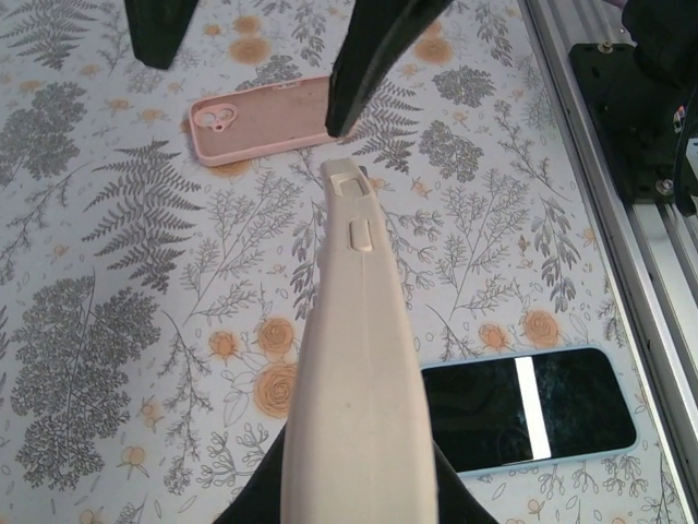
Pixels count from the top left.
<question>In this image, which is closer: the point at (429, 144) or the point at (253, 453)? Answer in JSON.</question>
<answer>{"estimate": "point at (253, 453)"}</answer>
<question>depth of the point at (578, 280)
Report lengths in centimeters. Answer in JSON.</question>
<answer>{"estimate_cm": 39}</answer>
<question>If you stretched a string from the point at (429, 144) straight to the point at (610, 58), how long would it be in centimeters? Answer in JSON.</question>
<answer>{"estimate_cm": 23}</answer>
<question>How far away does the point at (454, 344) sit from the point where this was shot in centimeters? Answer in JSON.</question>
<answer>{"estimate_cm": 36}</answer>
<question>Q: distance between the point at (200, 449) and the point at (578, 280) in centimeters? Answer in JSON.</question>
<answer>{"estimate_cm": 32}</answer>
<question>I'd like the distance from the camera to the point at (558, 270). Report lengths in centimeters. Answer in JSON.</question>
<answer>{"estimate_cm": 39}</answer>
